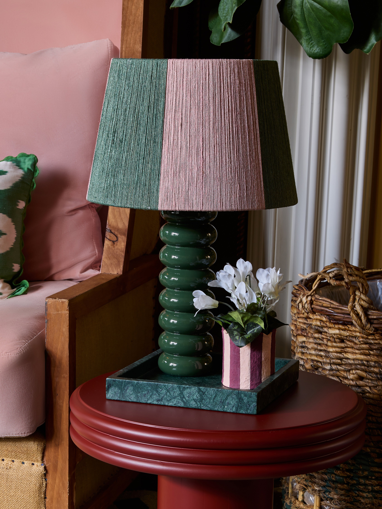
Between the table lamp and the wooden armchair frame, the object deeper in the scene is the wooden armchair frame.
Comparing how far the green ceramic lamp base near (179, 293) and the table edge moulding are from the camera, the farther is the green ceramic lamp base.
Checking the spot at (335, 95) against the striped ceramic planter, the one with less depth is the striped ceramic planter.
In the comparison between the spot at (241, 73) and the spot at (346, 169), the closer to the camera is the spot at (241, 73).
